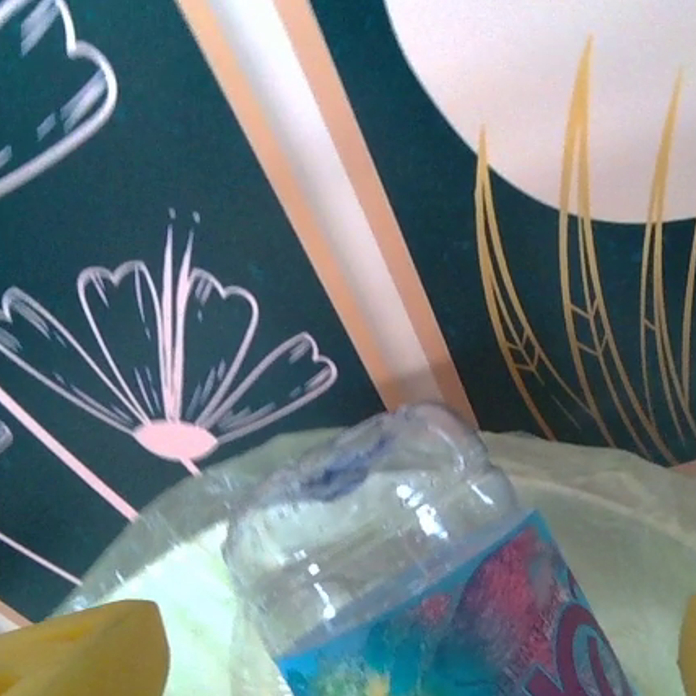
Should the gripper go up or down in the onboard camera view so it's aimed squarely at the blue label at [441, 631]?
It's down.
